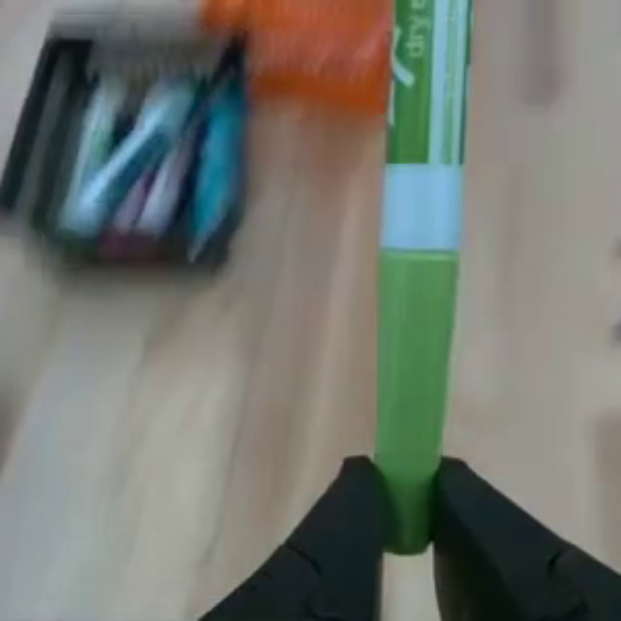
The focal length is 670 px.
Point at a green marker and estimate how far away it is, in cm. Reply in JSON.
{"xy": [410, 234], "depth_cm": 8.7}
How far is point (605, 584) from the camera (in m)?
0.066
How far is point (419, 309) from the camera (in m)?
0.090
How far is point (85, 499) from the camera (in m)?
0.285
